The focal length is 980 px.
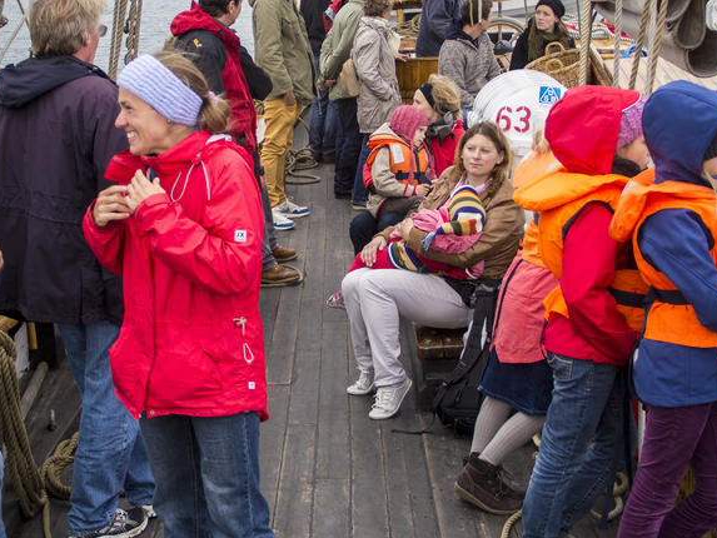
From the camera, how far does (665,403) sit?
7.65 feet

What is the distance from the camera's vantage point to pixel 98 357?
282 centimetres

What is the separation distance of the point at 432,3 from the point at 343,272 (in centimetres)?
254

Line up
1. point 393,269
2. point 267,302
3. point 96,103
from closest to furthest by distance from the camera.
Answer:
point 96,103 < point 393,269 < point 267,302

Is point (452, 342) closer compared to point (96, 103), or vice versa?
point (96, 103)

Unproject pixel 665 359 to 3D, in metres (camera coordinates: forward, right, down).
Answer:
(2.32, 0.70, 0.20)

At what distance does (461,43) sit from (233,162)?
4.65 meters

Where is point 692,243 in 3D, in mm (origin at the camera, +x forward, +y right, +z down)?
(2178, 714, -57)

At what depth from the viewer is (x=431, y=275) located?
382 cm

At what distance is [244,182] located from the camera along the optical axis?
2130 mm

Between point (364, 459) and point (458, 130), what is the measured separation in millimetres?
2053

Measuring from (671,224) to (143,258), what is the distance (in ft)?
3.79

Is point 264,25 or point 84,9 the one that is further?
point 264,25

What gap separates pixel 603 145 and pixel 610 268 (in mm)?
306

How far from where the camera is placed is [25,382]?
3.88 meters

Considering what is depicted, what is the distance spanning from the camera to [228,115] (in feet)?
7.33

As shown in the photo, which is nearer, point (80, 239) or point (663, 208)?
point (663, 208)

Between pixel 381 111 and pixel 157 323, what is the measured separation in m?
4.34

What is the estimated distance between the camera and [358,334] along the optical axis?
399 centimetres

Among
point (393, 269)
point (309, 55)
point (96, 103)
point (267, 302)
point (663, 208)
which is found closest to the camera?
point (663, 208)

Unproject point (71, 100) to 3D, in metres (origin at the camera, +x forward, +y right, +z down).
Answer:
(2.66, -0.80, -0.47)

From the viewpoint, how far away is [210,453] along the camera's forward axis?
7.16 ft

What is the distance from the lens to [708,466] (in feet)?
8.08
